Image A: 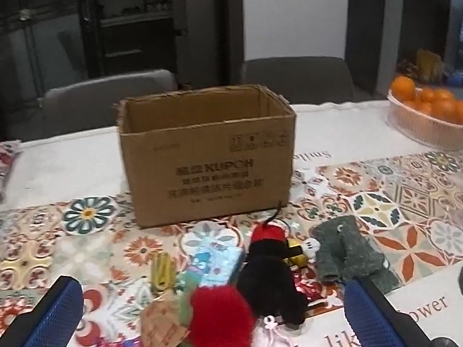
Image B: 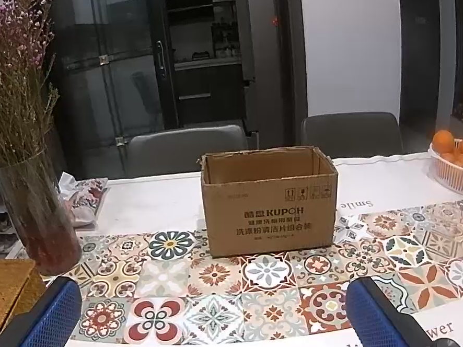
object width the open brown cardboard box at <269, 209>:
23.0 centimeters
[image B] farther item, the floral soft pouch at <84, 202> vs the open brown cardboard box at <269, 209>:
the floral soft pouch
